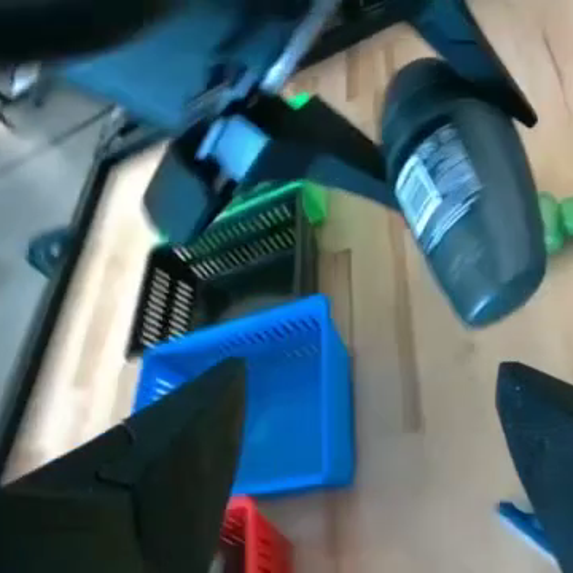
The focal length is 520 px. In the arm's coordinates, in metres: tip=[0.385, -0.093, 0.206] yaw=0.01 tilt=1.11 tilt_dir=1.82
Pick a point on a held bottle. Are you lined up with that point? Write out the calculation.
Held bottle: pixel (463, 190)
Going straight down, the gripper lands: below the picture
Offset right in the picture ≈ 0.027 m
Offset up in the picture ≈ 0.069 m
Picture right, in the arm's axes = (cos(yaw), sin(yaw)) = (cos(0.01), sin(0.01)) = (1.000, 0.010)
Picture up, in the arm's axes = (-sin(yaw), cos(yaw)) = (-0.010, 1.000)
Move = offset right * picture right + offset up * picture up = 0.027 * (1.000, 0.010) + 0.069 * (-0.010, 1.000) = (0.026, 0.069) m
Target = tip + move = (0.385, -0.093) + (0.026, 0.069) = (0.411, -0.024) m
Distance to move = sqrt(0.026^2 + 0.069^2) = 0.074 m
Lined up (within 0.02 m)? 0.074 >= 0.02, so no
